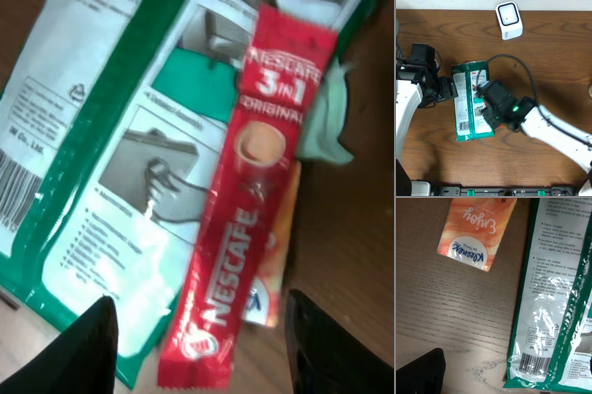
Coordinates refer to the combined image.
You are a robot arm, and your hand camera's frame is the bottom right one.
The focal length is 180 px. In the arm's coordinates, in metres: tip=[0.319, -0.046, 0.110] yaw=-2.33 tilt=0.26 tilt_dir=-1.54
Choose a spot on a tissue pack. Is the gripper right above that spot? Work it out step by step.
Tissue pack: at (477, 230)
Going straight down, the gripper lands at: (496, 296)
Gap right in the image: about -0.019 m
Gap up in the image: about 0.071 m
Image right, in the arm's axes = (cos(yaw), sin(yaw)) = (cos(-2.33), sin(-2.33)) = (-0.688, -0.725)
Image up, in the arm's axes = (-sin(yaw), cos(yaw)) = (0.725, -0.688)
Move = gap right * image right + gap up * image up = -0.019 * (-0.688, -0.725) + 0.071 * (0.725, -0.688) = (0.065, -0.035) m
New position = tip + move = (0.319, -0.046) + (0.065, -0.035) = (0.384, -0.081) m
Length of the move = sqrt(0.065^2 + (-0.035)^2) = 0.074 m
Lined up (within 0.02 m)? 0.074 >= 0.02, so no
